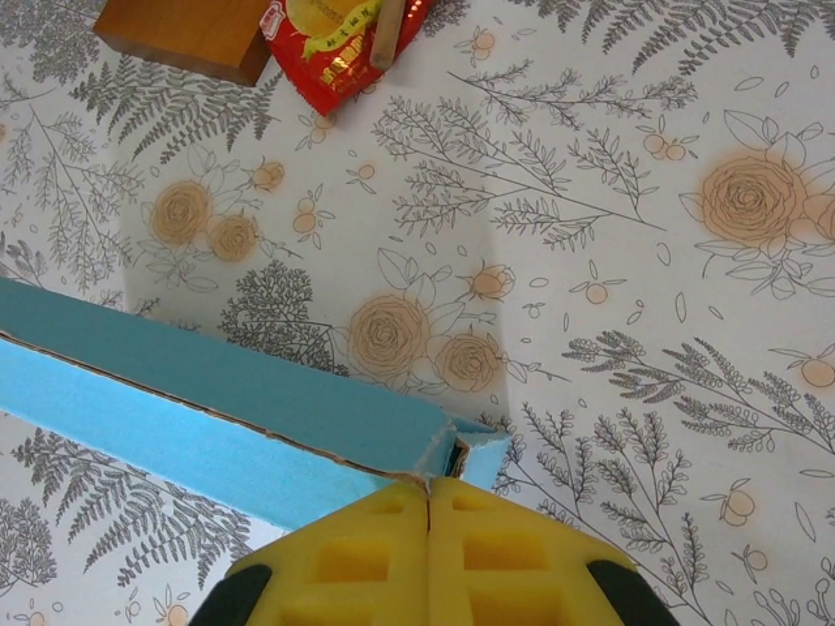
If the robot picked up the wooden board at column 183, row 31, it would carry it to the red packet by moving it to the right in the frame.
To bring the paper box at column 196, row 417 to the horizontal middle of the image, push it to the right.
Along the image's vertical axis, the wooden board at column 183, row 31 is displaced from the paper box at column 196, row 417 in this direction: up.
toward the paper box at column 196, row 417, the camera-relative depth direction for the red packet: closer
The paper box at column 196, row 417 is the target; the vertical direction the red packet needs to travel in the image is down.
